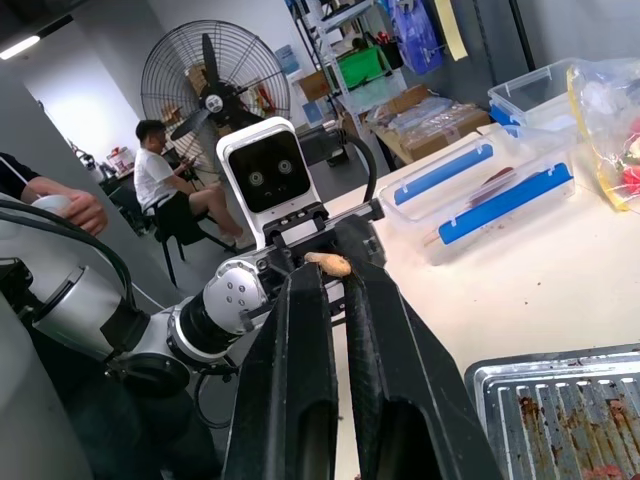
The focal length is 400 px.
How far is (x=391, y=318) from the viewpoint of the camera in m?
0.070

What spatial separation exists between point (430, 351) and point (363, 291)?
18 millimetres

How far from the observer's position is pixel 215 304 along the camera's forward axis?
306 mm

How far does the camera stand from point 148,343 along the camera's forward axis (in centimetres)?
33.6

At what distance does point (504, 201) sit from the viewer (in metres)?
0.429

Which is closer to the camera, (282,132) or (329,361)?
(329,361)

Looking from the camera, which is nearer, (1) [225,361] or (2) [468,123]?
(1) [225,361]

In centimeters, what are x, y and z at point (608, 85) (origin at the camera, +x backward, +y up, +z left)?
(-47.2, 18.6, -35.7)

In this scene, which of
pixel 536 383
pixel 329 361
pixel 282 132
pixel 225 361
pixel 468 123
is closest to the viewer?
pixel 329 361

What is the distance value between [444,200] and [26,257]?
50.4 cm

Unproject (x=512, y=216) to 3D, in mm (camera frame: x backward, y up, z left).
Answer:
(-466, 27, -237)

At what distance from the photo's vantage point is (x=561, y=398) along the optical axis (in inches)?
10.27

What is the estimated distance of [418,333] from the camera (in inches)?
2.67

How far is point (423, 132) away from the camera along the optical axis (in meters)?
1.203

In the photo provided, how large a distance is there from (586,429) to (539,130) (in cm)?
42.9

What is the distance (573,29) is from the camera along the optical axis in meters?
0.933

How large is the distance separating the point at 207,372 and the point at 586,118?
20.35 inches

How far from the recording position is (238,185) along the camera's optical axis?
0.704ft

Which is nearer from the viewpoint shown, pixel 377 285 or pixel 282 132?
pixel 377 285

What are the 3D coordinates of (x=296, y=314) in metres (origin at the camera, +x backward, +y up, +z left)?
(-0.073, -0.014, 0.003)

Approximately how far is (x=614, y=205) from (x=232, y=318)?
41.3cm

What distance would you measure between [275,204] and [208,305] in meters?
0.128

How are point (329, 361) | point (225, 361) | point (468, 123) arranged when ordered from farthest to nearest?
1. point (468, 123)
2. point (225, 361)
3. point (329, 361)
